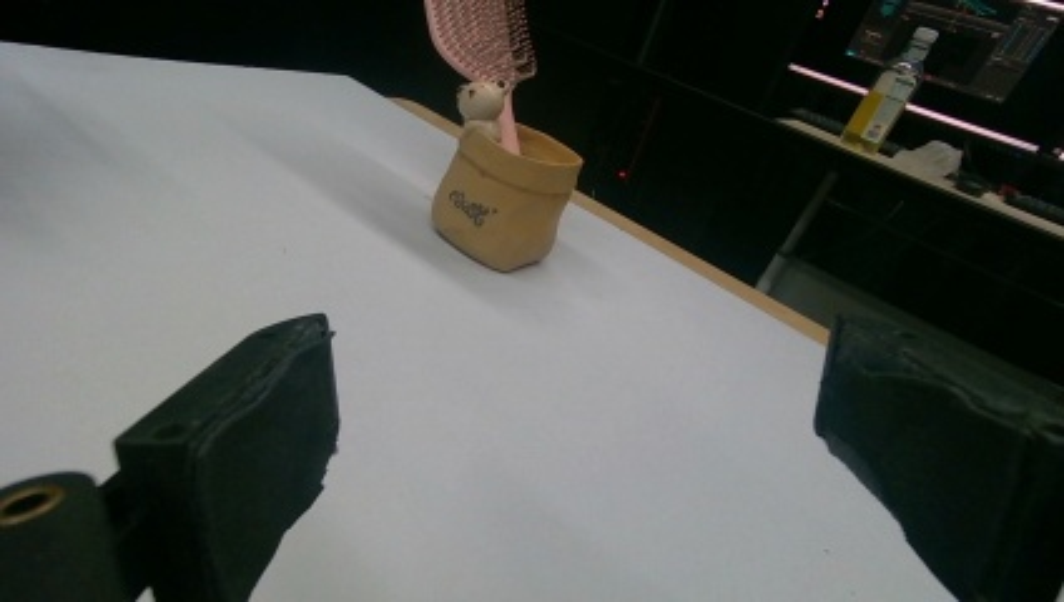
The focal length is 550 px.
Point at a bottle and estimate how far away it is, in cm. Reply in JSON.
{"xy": [882, 106], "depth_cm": 114.0}
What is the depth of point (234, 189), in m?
0.334
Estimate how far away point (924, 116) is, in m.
1.350
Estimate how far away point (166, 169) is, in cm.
32.9
